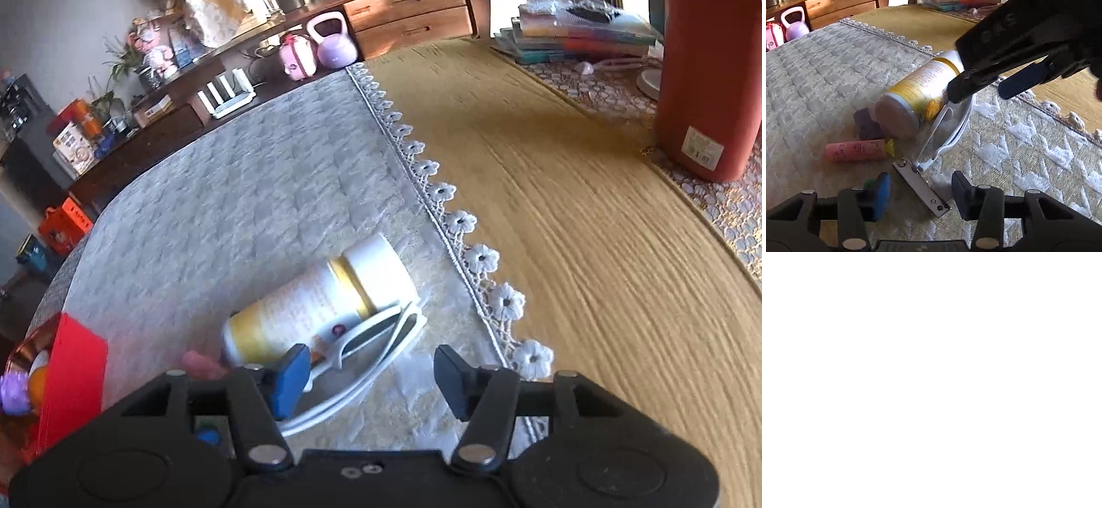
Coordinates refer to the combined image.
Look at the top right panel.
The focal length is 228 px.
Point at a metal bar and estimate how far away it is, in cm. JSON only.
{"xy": [923, 188], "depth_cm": 16.3}
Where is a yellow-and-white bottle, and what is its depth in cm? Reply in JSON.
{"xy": [920, 91], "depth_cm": 18.7}
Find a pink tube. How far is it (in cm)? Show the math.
Location: (857, 152)
Edges: (855, 141), (857, 162)
Apparent size = sqrt((857 - 855)**2 + (162 - 141)**2) = 21 px
Actual size ~ 1.8 cm
Depth = focal length * actual size / apparent size = 228 * 1.8 / 21 = 19.5 cm
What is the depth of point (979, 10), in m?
0.513
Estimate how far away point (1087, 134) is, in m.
0.188
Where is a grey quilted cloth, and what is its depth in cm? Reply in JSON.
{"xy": [787, 91], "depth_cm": 29.0}
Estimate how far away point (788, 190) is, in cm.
16.9
